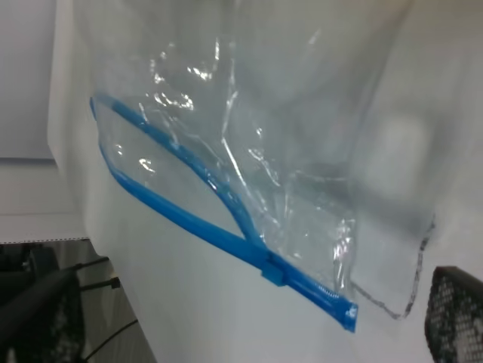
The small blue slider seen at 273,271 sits 71 mm from the gripper's fingertips.
